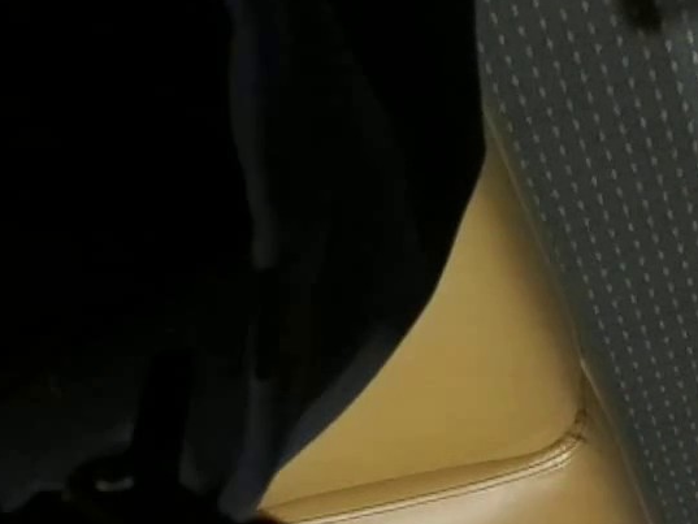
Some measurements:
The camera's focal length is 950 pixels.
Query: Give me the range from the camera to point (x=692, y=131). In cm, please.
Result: about 123 cm
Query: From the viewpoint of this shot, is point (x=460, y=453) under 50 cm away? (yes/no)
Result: no
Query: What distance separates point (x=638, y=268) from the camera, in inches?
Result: about 53 in
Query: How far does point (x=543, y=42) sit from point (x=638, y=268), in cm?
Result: about 36 cm
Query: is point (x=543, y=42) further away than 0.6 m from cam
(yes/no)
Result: yes
